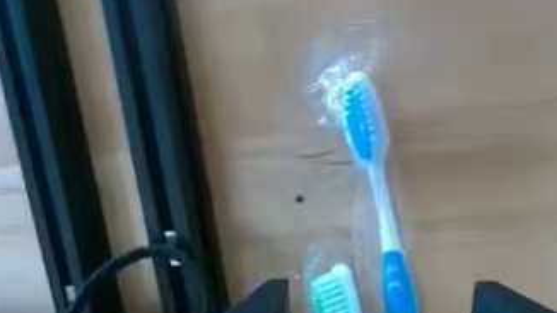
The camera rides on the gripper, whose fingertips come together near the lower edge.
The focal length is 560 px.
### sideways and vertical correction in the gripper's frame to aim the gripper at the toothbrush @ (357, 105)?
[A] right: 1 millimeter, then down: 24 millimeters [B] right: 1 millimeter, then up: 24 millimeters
B

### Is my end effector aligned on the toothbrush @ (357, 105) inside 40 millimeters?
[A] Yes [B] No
A

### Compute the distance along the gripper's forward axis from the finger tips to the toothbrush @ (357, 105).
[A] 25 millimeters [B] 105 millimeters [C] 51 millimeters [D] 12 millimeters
B

